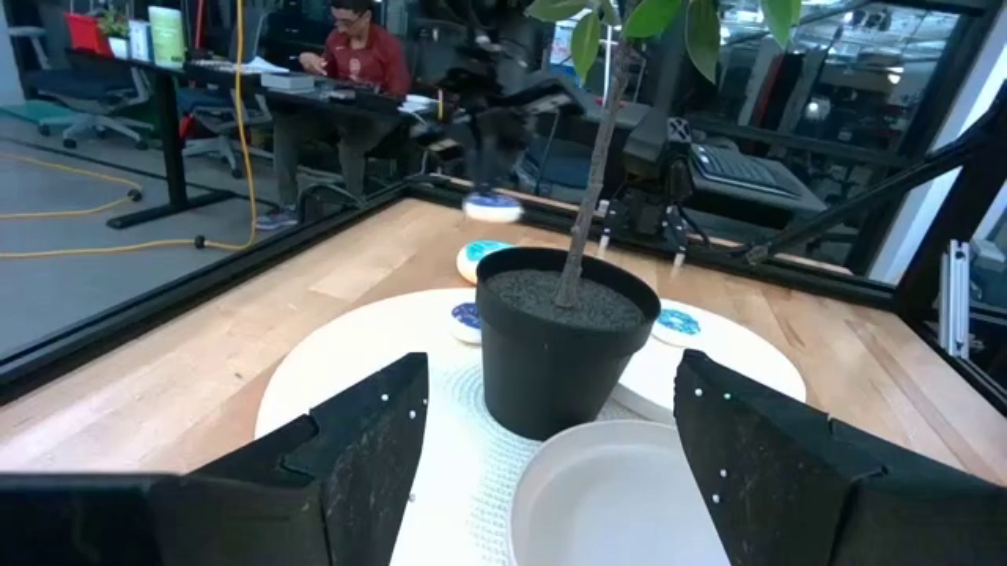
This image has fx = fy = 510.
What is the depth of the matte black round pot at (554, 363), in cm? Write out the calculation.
Physical span ≈ 10.2 cm
Edges: (482, 343), (644, 343)
Span in the image = 644 - 482 = 162 px
Depth = focal length × physical span / span in the image = 510 × 10.2 / 162 = 32.1 cm
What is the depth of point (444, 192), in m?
0.795
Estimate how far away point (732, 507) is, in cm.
8.6
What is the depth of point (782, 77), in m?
3.204
